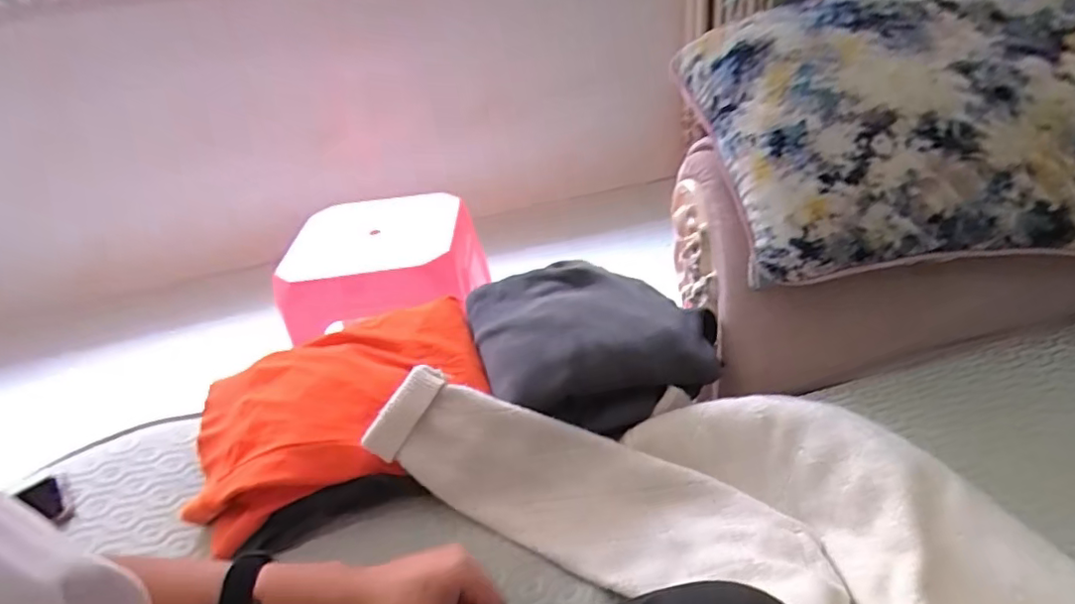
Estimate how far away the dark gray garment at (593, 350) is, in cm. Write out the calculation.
Edges: (469, 295), (714, 382)
True size ≈ 30.9 cm
Apparent size = √((714 - 469)² + (382 - 295)²) = 260 px
Focal length ≈ 580 px
Depth = focal length × true size / apparent size = 580 × 30.9 / 260 = 68.9 cm
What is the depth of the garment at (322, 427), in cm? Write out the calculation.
Edges: (180, 512), (482, 363)
True size ≈ 37.3 cm
Apparent size = √((482 - 180)² + (512 - 363)²) = 337 px
Depth = focal length × true size / apparent size = 580 × 37.3 / 337 = 64.2 cm
